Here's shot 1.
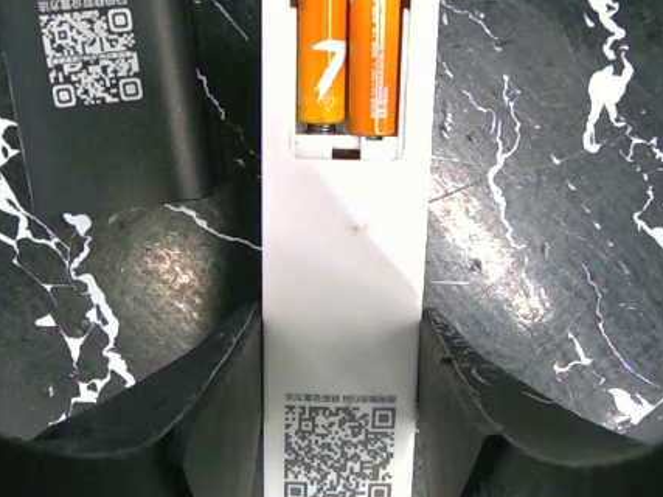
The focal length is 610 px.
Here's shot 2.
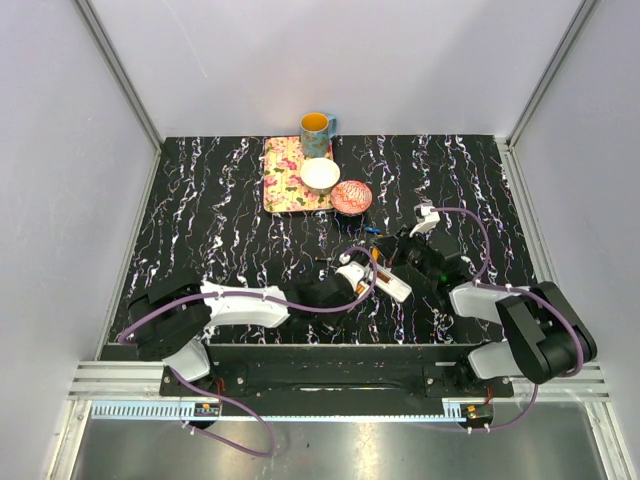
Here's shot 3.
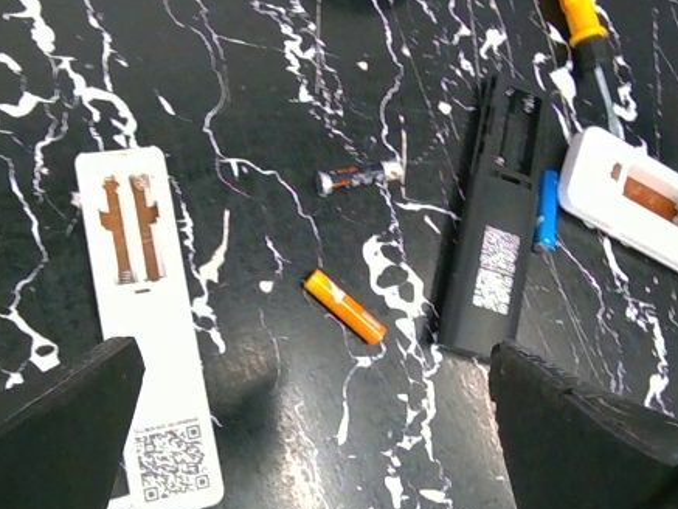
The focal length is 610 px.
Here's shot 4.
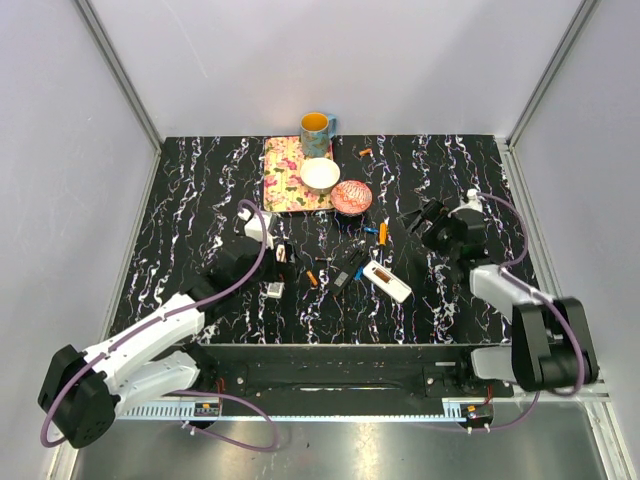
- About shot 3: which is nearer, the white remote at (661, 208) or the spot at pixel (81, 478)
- The spot at pixel (81, 478).
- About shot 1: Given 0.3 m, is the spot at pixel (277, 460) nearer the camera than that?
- Yes.
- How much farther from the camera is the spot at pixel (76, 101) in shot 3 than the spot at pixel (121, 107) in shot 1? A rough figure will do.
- 0.14 m.
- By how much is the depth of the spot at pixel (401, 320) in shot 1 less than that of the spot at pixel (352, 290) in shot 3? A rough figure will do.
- 0.16 m.
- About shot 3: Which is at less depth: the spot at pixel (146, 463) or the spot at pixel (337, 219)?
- The spot at pixel (146, 463).
